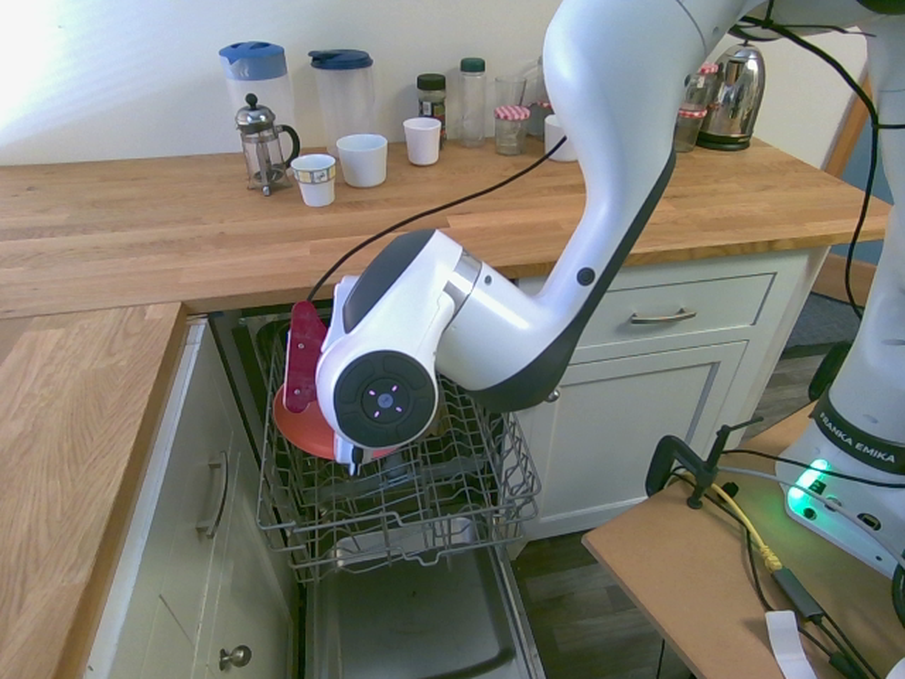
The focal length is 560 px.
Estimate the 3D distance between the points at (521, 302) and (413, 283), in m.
0.094
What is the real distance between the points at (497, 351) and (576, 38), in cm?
22.3
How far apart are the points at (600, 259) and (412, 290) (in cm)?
14.6
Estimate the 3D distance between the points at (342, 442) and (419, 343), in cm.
20.4
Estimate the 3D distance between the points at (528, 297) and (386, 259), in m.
0.124
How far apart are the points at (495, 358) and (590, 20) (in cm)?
24.0
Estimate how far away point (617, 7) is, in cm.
34.6
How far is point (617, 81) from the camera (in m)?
0.361
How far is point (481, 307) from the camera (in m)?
0.430
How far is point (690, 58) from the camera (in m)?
0.360
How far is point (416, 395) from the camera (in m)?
0.385
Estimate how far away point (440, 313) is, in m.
0.411
